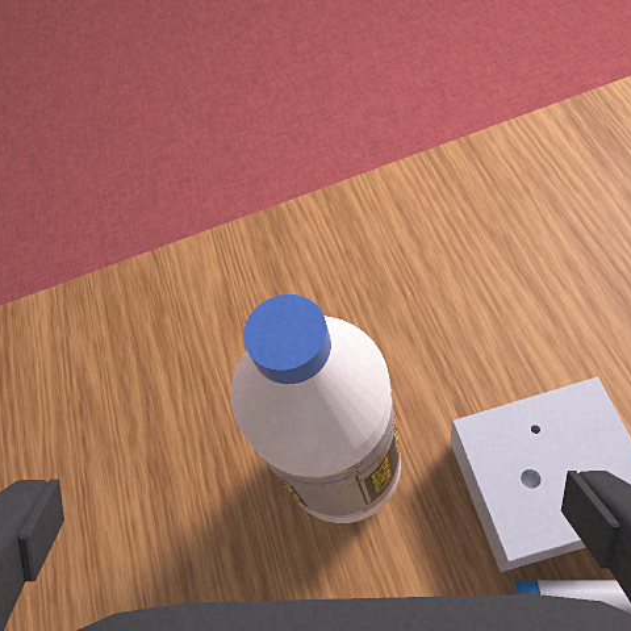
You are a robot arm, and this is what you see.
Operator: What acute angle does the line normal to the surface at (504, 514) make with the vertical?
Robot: 0°.
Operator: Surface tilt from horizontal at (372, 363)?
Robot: 59°.
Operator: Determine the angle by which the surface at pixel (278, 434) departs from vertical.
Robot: 31°.
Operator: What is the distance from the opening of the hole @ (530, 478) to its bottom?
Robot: 0.2 in.
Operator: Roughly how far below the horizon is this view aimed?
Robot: 61°.
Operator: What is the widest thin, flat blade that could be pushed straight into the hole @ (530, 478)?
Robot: 0.4 in.
